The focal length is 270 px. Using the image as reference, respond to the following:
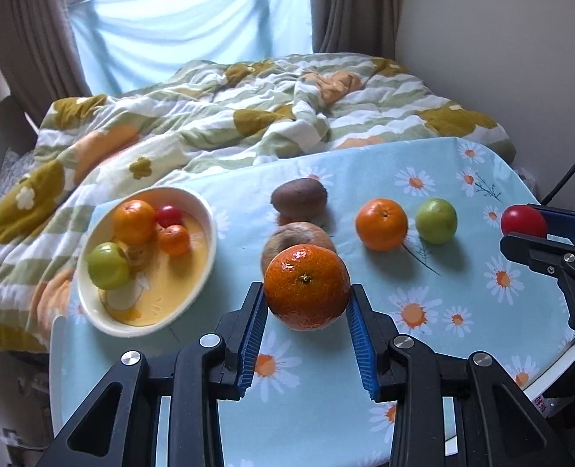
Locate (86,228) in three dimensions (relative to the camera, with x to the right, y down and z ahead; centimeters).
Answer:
(-54.2, -0.6, 57.7)

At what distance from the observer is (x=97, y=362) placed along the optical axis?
23.2 cm

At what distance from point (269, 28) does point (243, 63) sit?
35.4cm

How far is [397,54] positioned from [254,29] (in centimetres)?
79.7

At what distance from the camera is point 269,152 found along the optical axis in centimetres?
56.3

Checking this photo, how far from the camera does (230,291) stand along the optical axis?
0.281 meters

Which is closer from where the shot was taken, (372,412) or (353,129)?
(372,412)

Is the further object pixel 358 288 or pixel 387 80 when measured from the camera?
pixel 387 80

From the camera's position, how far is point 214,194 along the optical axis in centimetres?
36.4

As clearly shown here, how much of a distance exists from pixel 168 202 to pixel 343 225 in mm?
228

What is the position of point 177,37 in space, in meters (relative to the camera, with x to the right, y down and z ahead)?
(-0.613, -1.026, 1.069)

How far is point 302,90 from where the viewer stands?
0.760m

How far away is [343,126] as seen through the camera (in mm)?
752

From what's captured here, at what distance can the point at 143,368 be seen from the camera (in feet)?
0.217

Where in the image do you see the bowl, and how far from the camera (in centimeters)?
(199, 203), 31.4 centimeters

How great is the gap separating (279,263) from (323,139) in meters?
0.655

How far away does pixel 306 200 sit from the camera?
308mm

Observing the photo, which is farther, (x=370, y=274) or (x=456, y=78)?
(x=456, y=78)
